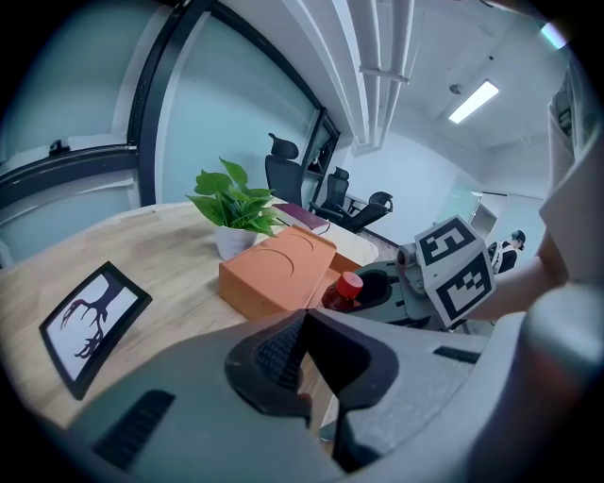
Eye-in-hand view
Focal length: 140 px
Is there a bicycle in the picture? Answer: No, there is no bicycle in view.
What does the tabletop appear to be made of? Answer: Wood, or a wood-look material.
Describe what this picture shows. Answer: A wide-angle view of an office shows a table with a potted plant, an orange box, a red-capped bottle and a framed picture, with grippers in the foreground and black office chairs behind.
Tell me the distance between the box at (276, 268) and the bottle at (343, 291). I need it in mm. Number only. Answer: 119
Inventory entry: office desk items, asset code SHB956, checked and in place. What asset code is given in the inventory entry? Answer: SHB956
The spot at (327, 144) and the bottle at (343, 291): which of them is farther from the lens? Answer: spot at (327, 144)
